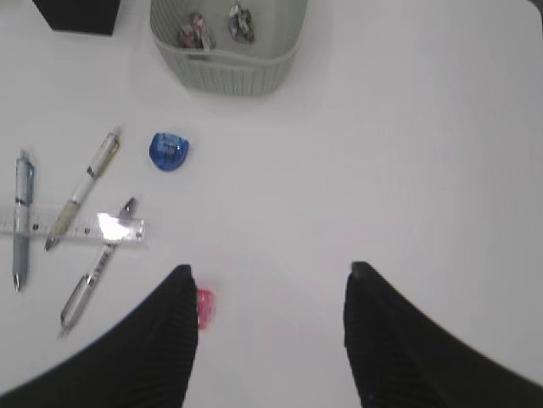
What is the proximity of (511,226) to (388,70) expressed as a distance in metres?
0.224

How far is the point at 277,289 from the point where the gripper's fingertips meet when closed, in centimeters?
30.8

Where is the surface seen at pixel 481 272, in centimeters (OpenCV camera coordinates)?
(21.6, 8.7, 43.5)

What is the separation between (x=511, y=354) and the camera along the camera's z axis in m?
0.412

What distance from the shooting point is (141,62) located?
0.490m

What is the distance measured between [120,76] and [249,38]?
0.156m

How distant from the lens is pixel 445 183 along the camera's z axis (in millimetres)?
464

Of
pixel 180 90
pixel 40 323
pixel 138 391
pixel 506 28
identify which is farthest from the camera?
pixel 506 28

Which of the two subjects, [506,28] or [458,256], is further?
[506,28]

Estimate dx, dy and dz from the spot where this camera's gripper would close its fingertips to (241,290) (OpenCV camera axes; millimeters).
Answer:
(-31, 77, 297)

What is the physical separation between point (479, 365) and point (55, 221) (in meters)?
0.432

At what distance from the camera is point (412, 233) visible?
44.4 cm

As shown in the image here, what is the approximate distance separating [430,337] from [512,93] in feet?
1.693

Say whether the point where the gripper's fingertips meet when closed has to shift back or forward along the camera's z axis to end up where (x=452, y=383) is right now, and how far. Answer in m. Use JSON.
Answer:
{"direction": "back", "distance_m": 0.057}

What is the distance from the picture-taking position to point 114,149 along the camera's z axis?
455mm

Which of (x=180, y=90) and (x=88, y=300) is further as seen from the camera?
(x=180, y=90)

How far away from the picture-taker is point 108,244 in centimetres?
41.5

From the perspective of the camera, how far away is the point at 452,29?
52.8 centimetres

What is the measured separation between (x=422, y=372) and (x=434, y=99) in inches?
18.88

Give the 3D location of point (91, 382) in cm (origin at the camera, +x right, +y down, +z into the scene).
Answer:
(-2.8, 3.0, 6.5)

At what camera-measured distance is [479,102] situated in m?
0.498

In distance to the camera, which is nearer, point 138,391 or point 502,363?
point 138,391

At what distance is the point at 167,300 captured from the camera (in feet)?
0.307

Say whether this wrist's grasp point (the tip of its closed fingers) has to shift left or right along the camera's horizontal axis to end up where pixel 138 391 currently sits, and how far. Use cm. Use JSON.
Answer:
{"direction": "left", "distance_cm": 2.1}

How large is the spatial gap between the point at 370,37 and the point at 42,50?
0.389 meters

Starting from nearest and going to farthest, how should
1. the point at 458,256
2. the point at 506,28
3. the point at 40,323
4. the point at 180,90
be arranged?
1. the point at 40,323
2. the point at 458,256
3. the point at 180,90
4. the point at 506,28

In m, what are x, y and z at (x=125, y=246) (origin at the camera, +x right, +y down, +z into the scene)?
(-0.149, 0.059, 0.425)
